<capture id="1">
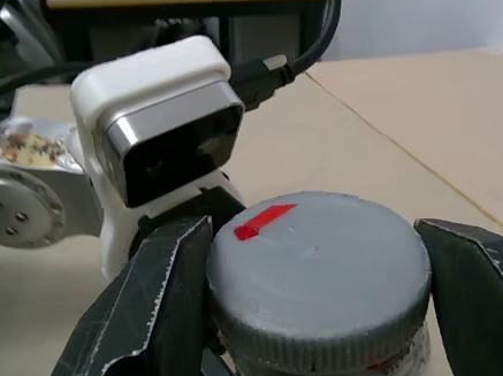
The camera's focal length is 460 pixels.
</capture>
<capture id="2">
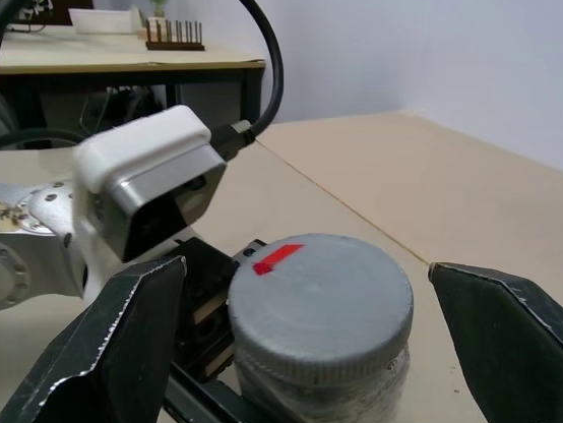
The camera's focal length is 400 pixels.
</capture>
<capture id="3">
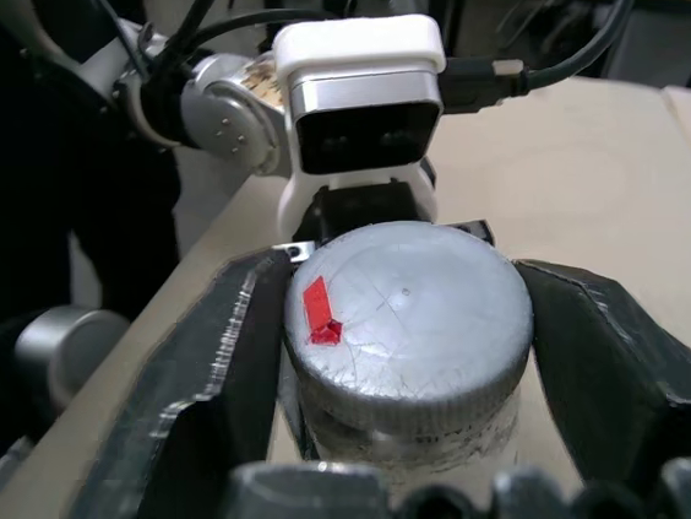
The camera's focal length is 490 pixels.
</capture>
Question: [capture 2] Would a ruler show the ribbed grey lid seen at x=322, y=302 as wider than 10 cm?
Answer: no

